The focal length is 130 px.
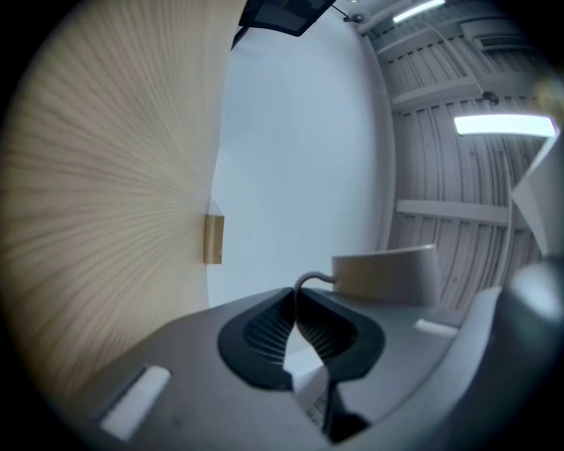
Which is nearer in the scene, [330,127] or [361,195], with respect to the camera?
[330,127]

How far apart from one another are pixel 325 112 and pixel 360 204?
87.0cm

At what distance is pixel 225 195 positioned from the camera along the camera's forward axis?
64.0 cm

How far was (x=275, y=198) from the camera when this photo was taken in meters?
0.772

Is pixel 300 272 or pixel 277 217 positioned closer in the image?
pixel 277 217

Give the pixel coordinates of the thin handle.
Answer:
[305, 278]

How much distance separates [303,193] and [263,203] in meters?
0.284

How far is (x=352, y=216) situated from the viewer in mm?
1120

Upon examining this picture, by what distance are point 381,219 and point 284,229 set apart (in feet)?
4.122

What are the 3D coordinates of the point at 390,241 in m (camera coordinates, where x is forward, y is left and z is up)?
(1.365, -1.233, -0.224)

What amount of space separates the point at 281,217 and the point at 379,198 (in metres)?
1.207

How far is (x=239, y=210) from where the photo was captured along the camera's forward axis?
68.5cm

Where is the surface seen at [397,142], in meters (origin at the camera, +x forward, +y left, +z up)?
(1.300, -1.435, 1.075)

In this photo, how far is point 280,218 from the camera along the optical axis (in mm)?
805

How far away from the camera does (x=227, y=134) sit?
0.596 metres

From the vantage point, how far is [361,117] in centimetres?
107.5

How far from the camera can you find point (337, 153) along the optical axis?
959 millimetres

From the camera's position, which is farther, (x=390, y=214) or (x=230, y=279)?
(x=390, y=214)
